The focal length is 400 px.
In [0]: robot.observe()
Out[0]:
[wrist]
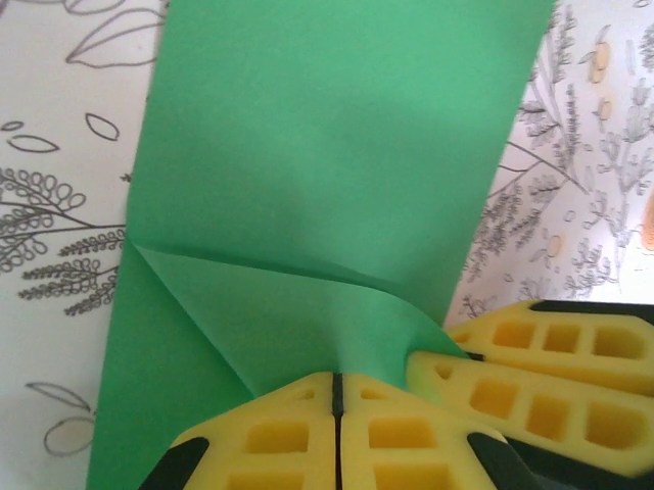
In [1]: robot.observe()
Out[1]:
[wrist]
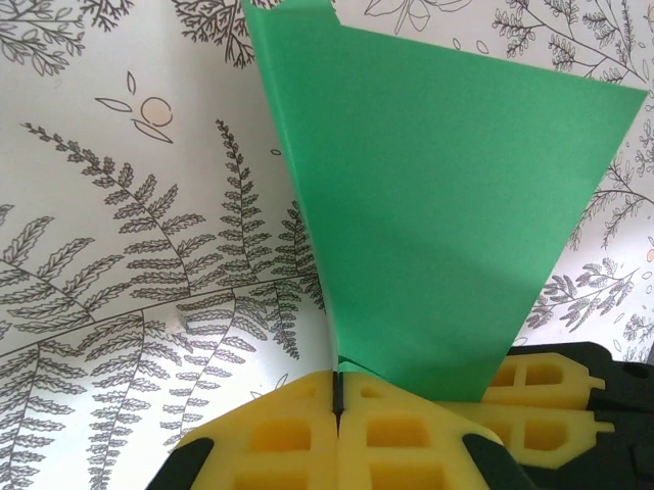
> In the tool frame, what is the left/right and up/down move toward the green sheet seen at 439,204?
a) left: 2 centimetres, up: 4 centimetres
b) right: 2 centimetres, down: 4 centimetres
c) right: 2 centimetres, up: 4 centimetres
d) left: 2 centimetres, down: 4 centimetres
c
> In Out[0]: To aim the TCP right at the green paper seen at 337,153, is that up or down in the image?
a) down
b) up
b
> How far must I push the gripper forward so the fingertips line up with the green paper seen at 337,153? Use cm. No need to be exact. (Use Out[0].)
2 centimetres.
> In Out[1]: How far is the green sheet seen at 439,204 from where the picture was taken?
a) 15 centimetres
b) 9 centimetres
b
